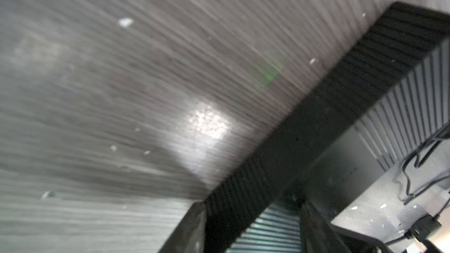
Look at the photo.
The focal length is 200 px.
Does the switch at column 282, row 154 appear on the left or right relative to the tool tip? right
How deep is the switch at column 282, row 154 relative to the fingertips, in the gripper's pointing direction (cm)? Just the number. 0.8
